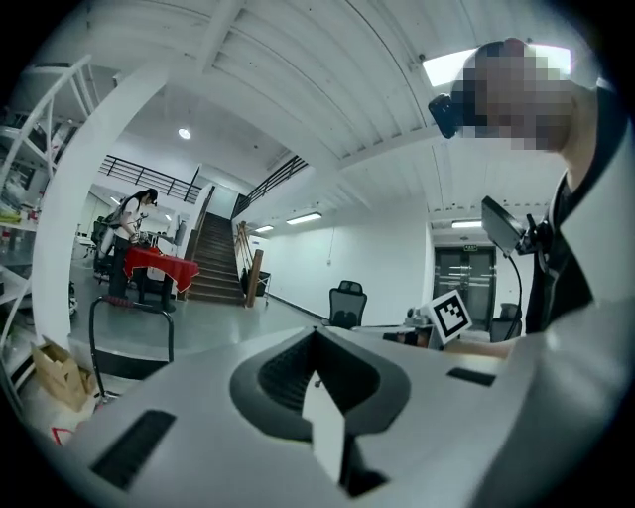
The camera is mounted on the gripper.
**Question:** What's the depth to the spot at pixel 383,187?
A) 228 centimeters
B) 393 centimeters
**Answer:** A)

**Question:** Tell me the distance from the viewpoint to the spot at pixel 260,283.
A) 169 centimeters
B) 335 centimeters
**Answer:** B)

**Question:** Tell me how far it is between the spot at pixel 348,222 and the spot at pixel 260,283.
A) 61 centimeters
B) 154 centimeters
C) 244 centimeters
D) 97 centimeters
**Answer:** C)

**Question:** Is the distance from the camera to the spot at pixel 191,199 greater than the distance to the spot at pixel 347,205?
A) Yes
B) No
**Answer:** A)

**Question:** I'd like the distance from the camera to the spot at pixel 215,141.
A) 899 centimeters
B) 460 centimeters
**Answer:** B)

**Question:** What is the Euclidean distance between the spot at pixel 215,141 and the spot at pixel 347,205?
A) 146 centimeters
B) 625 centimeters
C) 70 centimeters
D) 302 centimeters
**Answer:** B)

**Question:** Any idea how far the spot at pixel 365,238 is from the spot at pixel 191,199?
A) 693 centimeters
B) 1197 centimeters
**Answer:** A)

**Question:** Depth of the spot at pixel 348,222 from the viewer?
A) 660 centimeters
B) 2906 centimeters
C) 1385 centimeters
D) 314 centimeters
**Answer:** D)

